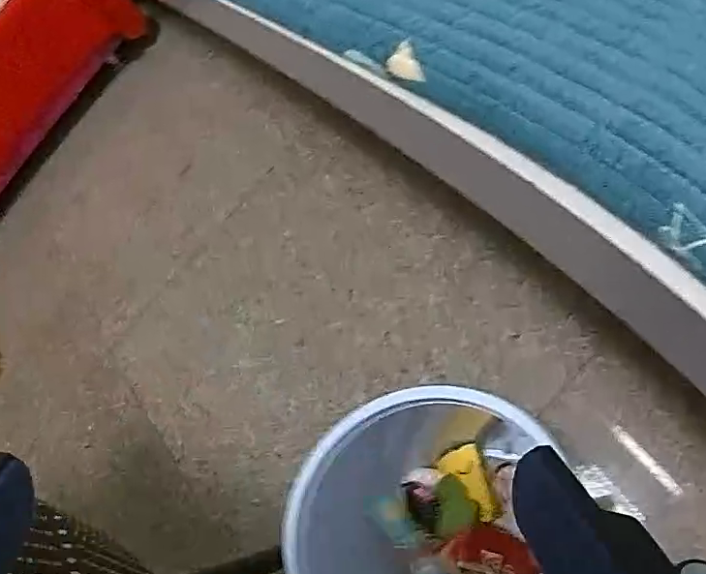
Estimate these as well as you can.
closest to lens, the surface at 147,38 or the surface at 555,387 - the surface at 555,387
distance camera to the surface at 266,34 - 554 mm
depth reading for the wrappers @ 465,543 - 597 mm
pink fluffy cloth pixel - not in frame
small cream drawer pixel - not in this picture
